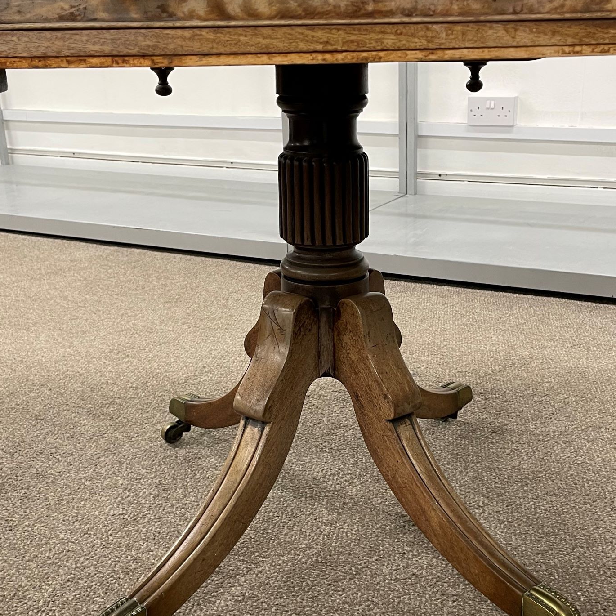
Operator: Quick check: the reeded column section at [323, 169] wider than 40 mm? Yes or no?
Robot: yes
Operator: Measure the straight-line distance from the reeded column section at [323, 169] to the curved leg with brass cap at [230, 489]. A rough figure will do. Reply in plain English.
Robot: Looks like 307 mm.
